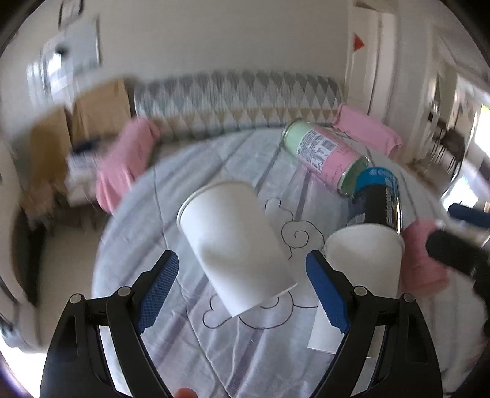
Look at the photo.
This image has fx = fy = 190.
Prompt: is the white paper cup at <237, 256> thinner than 0.04 m across
Response: no

Prompt: Where along the depth axis is the black can at <375, 203>, counting from the camera? A rough figure will do.
Response: roughly 0.14 m

Prompt: Any idea how far the white paper cup at <237, 256> is from the black can at <375, 203>? A rough figure will do.
Response: roughly 0.13 m

